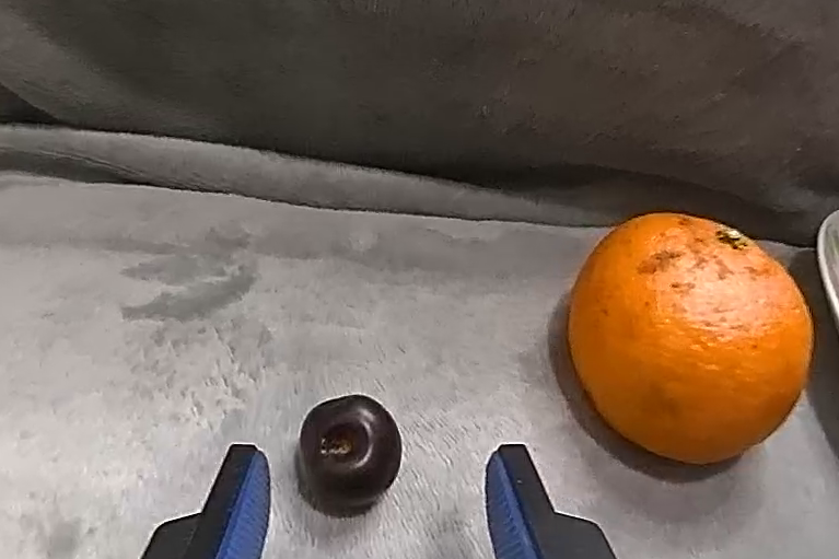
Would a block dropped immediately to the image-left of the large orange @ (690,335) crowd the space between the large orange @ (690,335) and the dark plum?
yes
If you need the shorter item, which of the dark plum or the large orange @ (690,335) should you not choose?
the large orange
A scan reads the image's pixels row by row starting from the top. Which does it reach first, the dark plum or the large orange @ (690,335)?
the large orange
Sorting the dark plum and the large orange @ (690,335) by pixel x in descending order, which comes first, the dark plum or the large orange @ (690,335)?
the large orange
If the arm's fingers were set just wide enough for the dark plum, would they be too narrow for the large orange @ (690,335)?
yes
